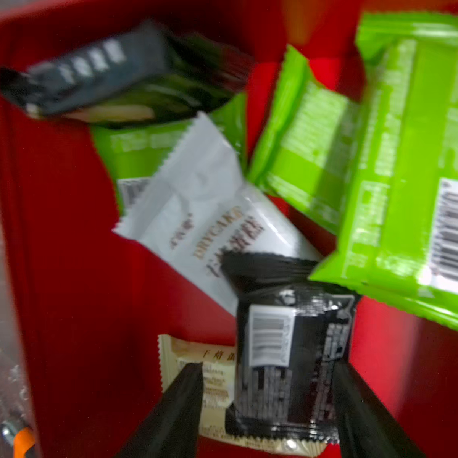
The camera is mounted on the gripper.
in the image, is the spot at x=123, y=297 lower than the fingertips No
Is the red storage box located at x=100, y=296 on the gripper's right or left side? Left
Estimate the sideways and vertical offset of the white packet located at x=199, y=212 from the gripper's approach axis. Left 2.4 centimetres; up 5.1 centimetres
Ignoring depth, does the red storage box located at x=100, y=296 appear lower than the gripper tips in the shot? No
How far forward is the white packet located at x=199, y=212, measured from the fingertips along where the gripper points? 2.4 centimetres
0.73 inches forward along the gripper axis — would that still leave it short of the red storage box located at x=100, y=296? Yes
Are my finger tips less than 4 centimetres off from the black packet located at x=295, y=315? Yes
